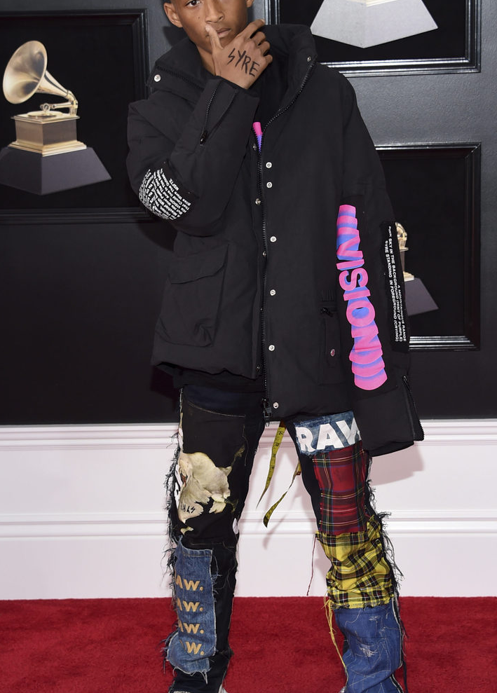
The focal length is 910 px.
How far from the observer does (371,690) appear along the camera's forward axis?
77.7 inches

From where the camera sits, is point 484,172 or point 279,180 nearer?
point 279,180

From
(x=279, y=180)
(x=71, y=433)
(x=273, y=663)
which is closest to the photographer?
(x=279, y=180)

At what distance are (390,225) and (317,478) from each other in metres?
0.57

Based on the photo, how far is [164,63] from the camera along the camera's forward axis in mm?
1982

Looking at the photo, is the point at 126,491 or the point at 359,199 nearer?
the point at 359,199

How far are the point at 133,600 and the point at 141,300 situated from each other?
3.21 ft

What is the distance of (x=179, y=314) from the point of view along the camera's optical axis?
1.93 meters

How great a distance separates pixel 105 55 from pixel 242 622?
5.84 feet

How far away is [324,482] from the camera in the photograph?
1972 millimetres

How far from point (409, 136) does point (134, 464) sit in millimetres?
1363

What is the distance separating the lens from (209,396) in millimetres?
2007

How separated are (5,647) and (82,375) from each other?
0.86 meters

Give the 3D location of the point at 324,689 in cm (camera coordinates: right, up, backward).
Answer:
(20, -90, -235)

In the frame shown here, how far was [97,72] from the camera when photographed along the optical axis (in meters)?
2.81

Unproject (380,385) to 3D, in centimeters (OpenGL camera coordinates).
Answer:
(28, -8, -189)

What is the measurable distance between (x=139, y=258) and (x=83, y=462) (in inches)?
27.3

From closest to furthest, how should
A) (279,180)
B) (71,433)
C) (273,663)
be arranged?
(279,180) < (273,663) < (71,433)

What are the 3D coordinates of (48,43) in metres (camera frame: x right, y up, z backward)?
(-0.61, 0.92, -2.81)

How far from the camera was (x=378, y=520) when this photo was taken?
6.67ft

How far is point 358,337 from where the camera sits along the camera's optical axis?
190 centimetres

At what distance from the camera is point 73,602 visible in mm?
2949

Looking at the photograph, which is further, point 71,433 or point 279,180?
point 71,433
